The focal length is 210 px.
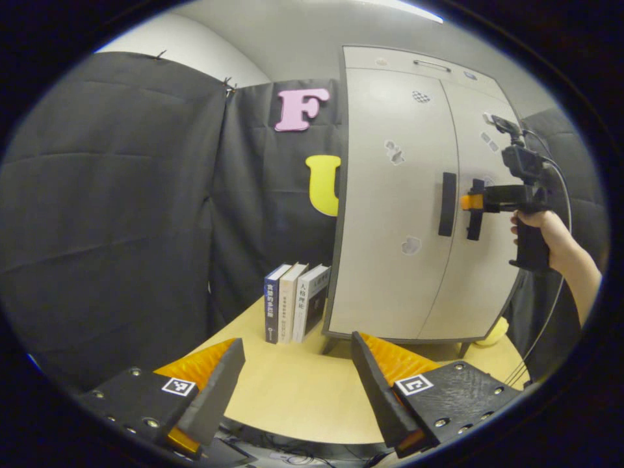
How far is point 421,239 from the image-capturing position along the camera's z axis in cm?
45.9

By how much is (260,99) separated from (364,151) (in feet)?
2.886

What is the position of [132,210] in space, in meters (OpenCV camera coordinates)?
(-0.690, -0.108, 0.576)

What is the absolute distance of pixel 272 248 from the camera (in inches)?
40.52

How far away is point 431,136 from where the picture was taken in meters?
0.395

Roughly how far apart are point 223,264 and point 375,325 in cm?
85.4

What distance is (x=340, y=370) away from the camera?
0.522 meters

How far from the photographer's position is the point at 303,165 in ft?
3.059

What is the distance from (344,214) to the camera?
485 millimetres

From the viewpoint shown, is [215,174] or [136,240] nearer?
[136,240]

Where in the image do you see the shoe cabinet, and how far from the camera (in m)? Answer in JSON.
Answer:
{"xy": [401, 208], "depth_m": 0.453}

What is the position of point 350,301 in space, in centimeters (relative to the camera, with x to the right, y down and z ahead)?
(10.7, 21.0, 53.5)

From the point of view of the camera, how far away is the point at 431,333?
1.652ft

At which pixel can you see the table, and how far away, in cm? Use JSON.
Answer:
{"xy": [297, 390], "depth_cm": 43.0}

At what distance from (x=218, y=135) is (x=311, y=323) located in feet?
3.725

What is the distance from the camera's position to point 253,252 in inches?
41.22

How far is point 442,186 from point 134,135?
1065 millimetres
